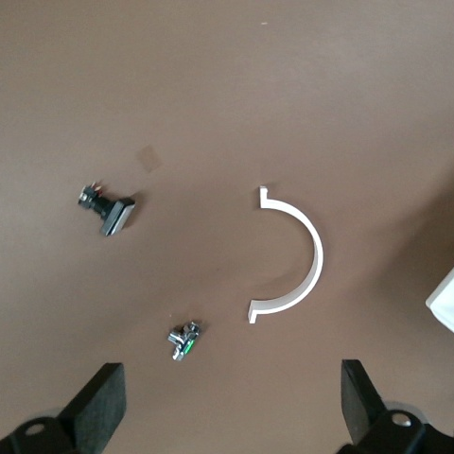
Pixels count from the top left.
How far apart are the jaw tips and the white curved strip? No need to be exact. 36 centimetres
